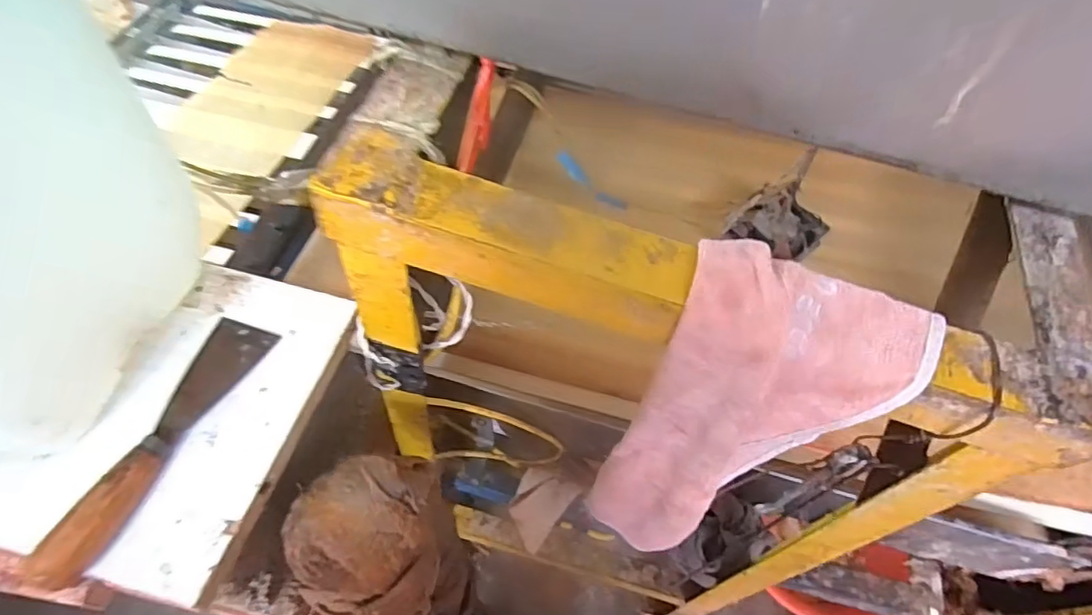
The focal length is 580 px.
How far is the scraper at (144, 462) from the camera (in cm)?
34.3
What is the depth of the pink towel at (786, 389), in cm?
40.5
